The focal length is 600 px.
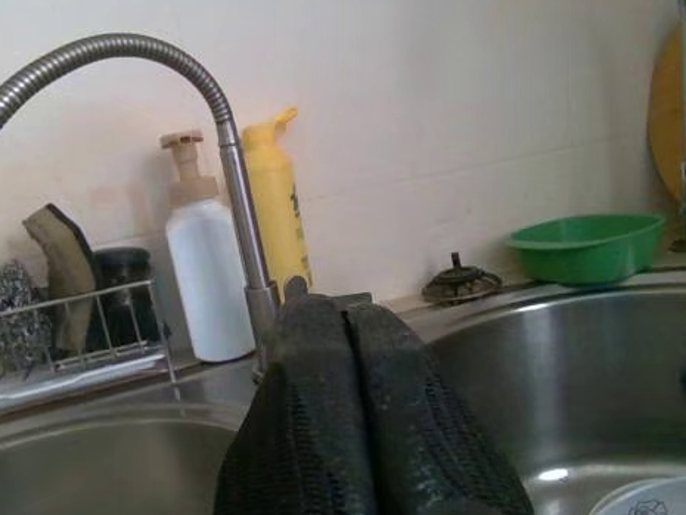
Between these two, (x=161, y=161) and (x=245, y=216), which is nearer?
(x=245, y=216)

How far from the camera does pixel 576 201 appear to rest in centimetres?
66.2

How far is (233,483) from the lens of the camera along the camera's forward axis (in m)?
0.064

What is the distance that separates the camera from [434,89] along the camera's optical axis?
23.33 inches

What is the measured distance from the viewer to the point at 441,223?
24.06 inches

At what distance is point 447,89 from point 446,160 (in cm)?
6.9

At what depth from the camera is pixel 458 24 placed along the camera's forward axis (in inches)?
23.38

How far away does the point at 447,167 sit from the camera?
0.606 meters

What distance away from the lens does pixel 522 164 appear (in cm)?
63.5

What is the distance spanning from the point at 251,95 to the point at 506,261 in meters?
0.307

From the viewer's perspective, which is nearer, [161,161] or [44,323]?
[44,323]

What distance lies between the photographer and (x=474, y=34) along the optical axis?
60.1 centimetres

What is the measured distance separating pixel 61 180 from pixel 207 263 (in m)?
0.145

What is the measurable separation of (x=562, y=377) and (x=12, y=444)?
0.436 m

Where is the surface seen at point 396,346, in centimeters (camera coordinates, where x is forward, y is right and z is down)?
(7.7, 0.7, 1.1)

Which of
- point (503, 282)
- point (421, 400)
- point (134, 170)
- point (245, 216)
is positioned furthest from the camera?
point (503, 282)

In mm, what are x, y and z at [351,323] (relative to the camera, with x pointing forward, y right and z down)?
(84, 1, 9)
